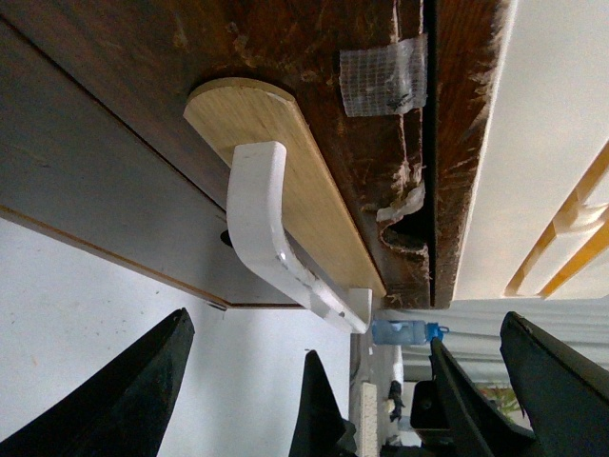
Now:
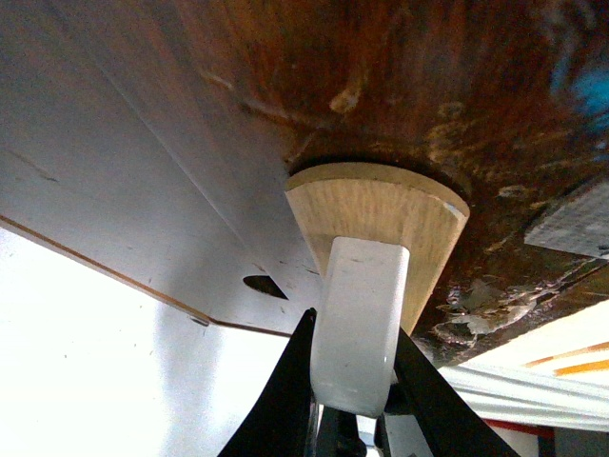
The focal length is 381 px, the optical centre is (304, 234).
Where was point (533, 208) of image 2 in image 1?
[330, 86]
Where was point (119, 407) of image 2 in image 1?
hidden
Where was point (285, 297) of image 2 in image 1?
hidden
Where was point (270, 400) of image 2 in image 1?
on the gripper
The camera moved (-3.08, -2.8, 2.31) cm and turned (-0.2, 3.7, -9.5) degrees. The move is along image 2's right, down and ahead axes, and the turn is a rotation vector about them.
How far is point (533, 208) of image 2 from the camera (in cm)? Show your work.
In image 1: (330, 86)
Lens distortion: small
With the camera's turn undone = (330, 86) rotated by (0.2, -3.7, 9.5) degrees = (330, 89)
Parallax in x = 330 − 533 = -203 px
Pixels from centre = 330 − 304 = 26 px
Depth = (focal length × move right − pixels from centre × move ahead) / parallax = (381 × (-3.08) − 26 × 2.31) / (-203) = (-1173.48 − 60.06) / (-203) = -1233.54 / (-203) = 6.1 cm
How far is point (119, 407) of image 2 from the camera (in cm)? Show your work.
In image 1: hidden, so can't triangulate
Depth by eye ≈ 23.9 cm
